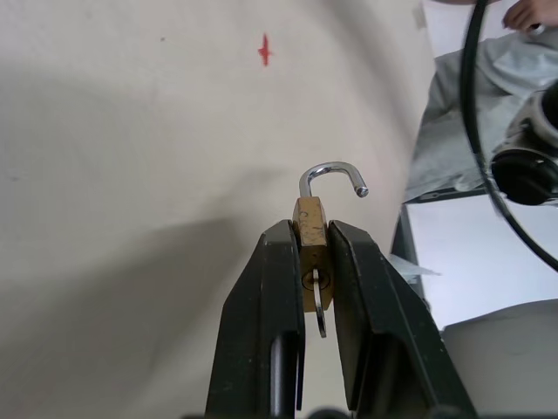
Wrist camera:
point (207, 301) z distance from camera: 9.0cm
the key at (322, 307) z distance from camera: 8.9cm
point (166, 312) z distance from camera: 8.1cm
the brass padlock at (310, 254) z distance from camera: 9.1cm
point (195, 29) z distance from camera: 10.9cm
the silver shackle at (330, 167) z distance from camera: 13.1cm
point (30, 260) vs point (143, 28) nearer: Point (30, 260)
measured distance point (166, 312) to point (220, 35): 9.4cm
